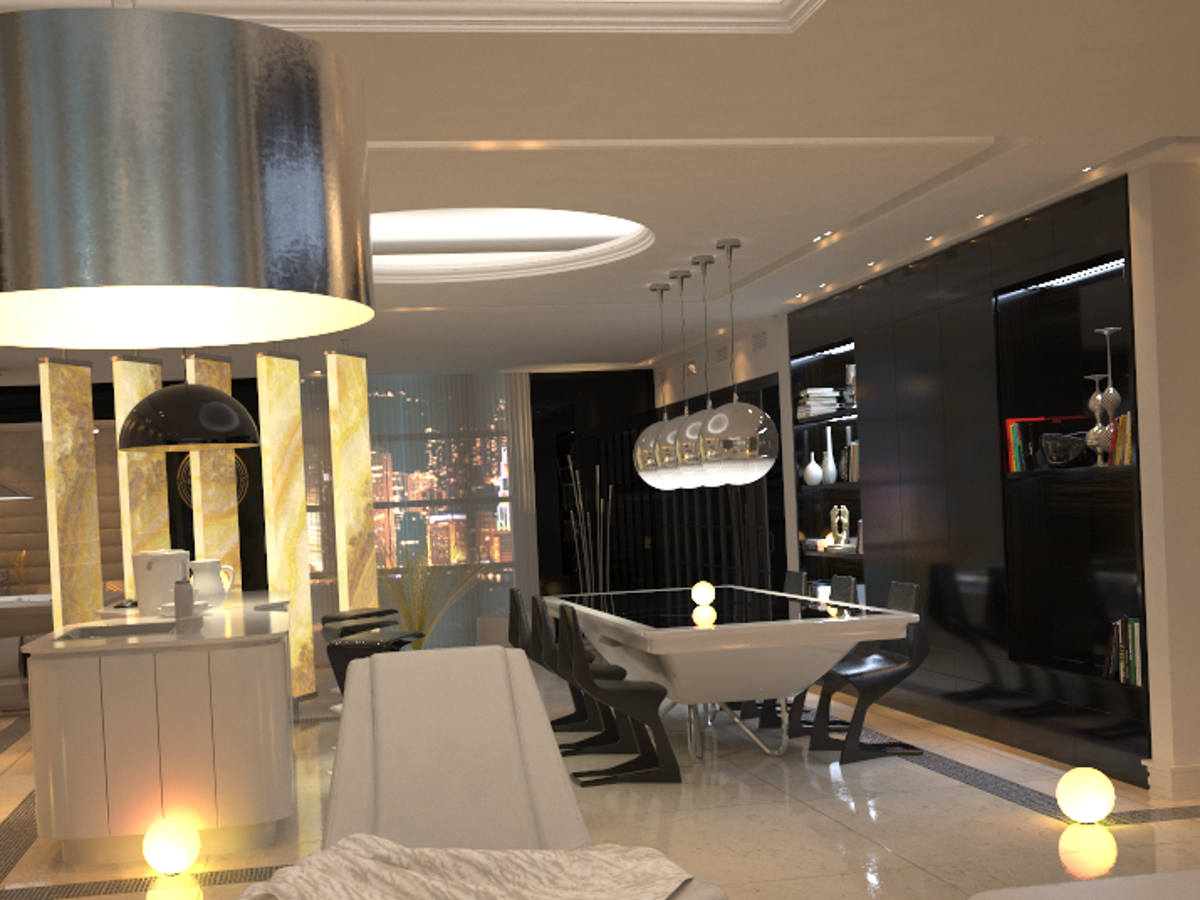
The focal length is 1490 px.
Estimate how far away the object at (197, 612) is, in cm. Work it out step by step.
Endpoints: (158, 611), (211, 611)
Real size: about 26.3 cm
Size in pixels = 211 - 158 = 53 px
Distance = focal length * real size / size in pixels = 1490 * 26.3 / 53 = 739.4 cm
